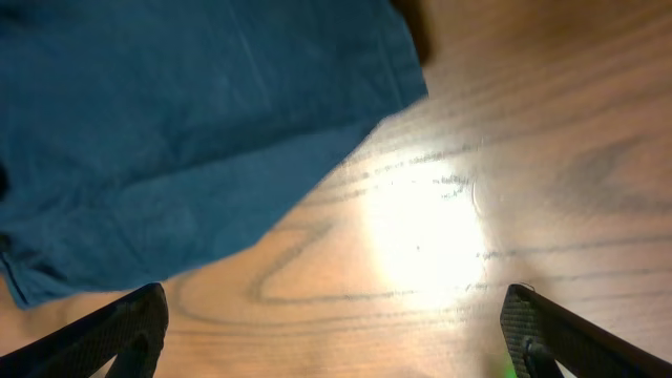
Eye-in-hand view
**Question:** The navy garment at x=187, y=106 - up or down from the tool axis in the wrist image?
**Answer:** up

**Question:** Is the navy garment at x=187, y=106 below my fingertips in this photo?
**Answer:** no

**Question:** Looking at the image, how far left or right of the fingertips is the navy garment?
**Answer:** 0.092 meters left

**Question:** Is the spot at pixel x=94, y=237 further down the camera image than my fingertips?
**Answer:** no

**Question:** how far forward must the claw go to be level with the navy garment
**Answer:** 0.143 meters

